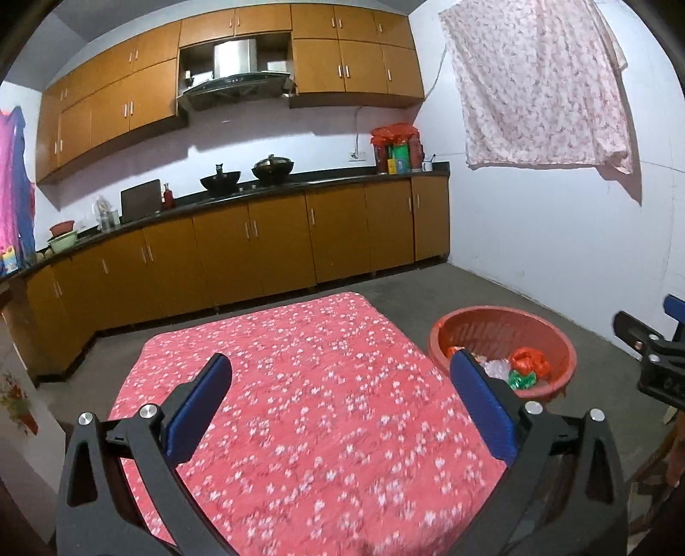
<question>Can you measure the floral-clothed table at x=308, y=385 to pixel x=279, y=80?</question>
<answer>About 78.1in, straight-line.</answer>
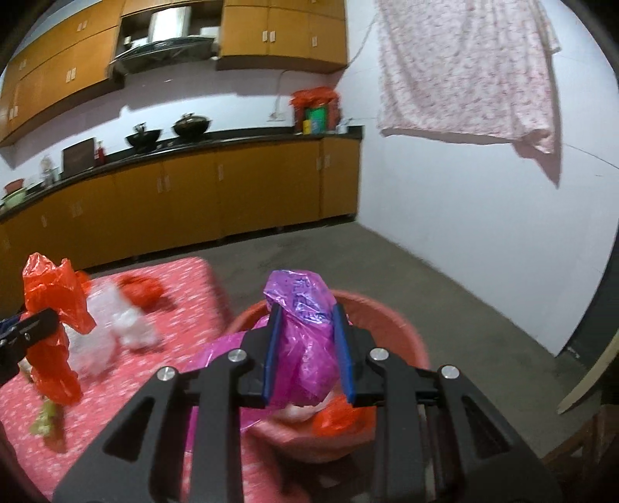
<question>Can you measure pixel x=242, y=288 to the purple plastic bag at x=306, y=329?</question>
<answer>About 48.2in, straight-line.</answer>
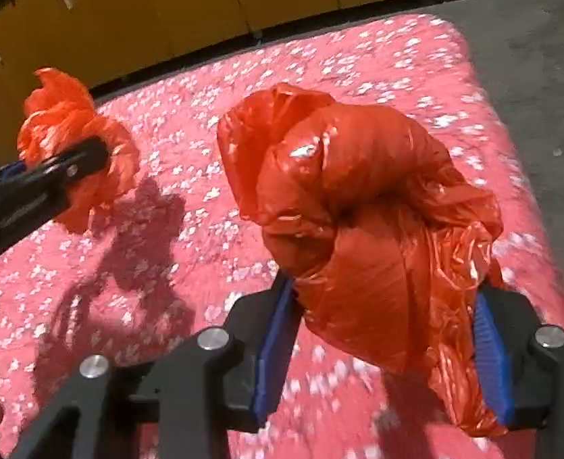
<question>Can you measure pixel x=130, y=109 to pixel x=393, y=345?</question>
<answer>About 15.5in, straight-line.</answer>
